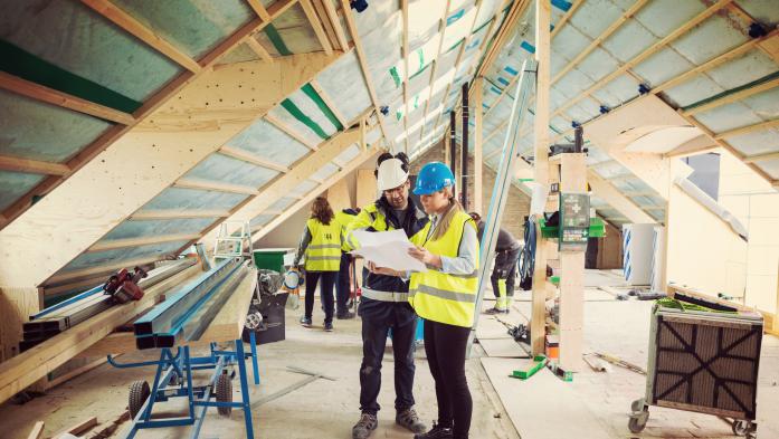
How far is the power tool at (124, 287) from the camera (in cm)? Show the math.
Opposite edges: (103, 290), (143, 290)
Actual span parallel to the image plane ≈ 22.4 cm
Span in pixels = 143 − 103 = 40 px
Focal length ≈ 410 px
Distance = focal length × actual span / span in pixels = 410 × 22.4 / 40 = 229.6 cm
